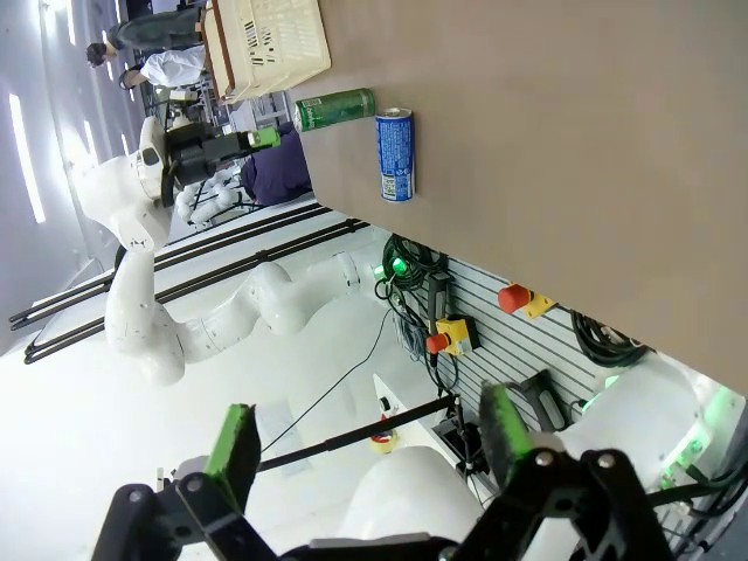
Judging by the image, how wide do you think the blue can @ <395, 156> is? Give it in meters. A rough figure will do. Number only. 0.05
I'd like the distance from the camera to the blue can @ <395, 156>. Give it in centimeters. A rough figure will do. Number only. 58
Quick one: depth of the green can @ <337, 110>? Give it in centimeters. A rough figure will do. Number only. 63
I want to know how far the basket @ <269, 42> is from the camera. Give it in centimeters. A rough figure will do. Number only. 69
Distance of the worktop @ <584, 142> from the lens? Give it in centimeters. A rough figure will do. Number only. 32
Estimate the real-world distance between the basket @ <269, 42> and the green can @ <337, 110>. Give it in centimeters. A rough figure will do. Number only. 23
